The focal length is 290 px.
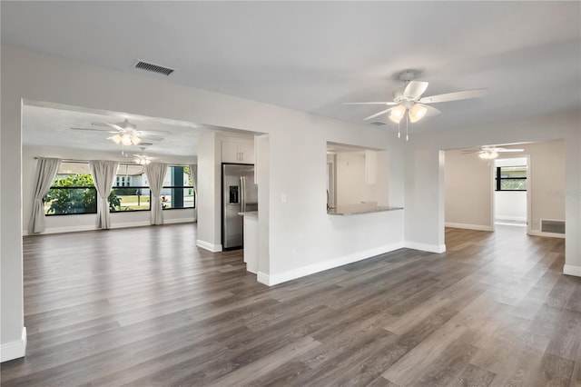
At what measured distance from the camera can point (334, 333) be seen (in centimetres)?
273

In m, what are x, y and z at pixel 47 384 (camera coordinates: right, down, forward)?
(-1.69, 1.33, 2.03)

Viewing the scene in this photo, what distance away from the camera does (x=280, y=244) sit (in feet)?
13.7

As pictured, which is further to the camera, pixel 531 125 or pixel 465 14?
pixel 531 125

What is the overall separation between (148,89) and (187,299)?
2448 mm

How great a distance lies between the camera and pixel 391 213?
6148 mm

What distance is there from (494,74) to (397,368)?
9.61 feet

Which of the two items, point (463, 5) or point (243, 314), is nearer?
point (463, 5)

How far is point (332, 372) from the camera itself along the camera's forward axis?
2158 millimetres

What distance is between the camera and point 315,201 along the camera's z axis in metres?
4.62

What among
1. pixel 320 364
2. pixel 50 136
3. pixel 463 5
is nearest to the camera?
pixel 463 5

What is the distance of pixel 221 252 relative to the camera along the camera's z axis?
6.20 m

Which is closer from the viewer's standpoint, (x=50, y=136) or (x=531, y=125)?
(x=531, y=125)

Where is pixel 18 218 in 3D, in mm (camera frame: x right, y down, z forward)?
(-2240, 206, 2406)

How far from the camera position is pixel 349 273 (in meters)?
4.59

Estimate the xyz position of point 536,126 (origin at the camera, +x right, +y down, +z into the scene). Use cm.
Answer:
(395, -107, 470)

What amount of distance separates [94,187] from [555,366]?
11334 millimetres

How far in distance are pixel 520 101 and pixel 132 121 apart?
612 cm

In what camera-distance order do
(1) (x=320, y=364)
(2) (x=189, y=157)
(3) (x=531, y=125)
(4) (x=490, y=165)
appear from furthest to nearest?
(2) (x=189, y=157), (4) (x=490, y=165), (3) (x=531, y=125), (1) (x=320, y=364)

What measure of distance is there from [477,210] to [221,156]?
7836mm

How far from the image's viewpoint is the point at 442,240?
6.03 meters

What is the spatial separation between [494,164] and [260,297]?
27.4ft

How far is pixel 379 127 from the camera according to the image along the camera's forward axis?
567 centimetres
